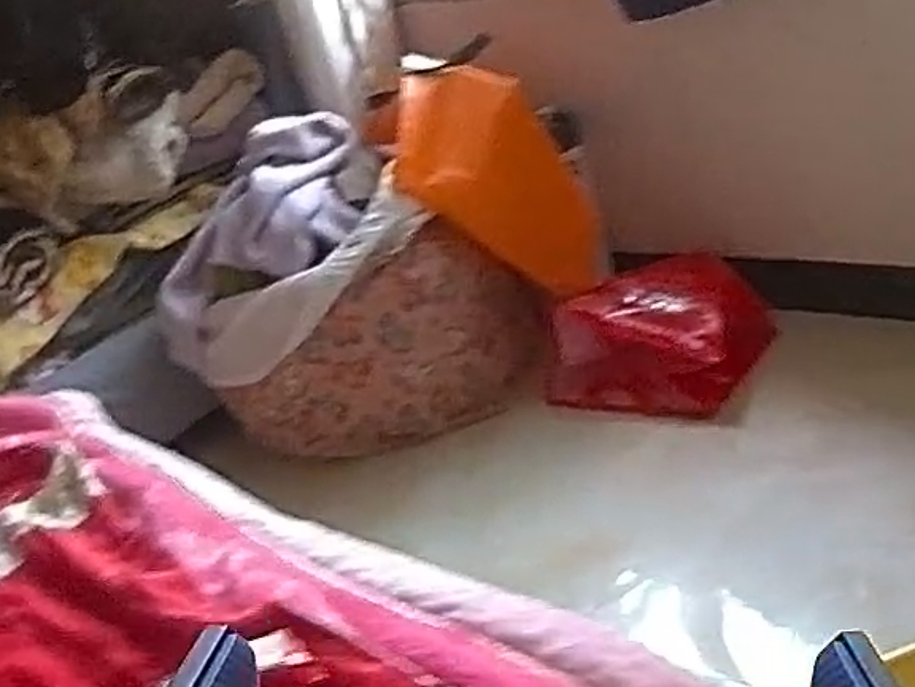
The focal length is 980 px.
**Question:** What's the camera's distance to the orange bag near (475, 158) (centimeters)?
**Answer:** 152.7 centimeters.

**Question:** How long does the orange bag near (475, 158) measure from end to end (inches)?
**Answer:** 16.1 inches.

